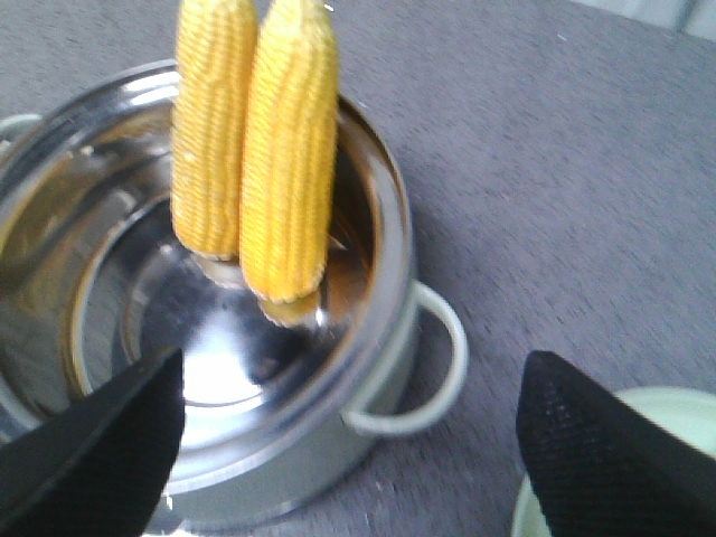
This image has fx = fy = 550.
From the viewpoint of this photo, the pot near (68, 226) is 32.3cm away.
From the hand's current position, the pot near (68, 226) is to the left.
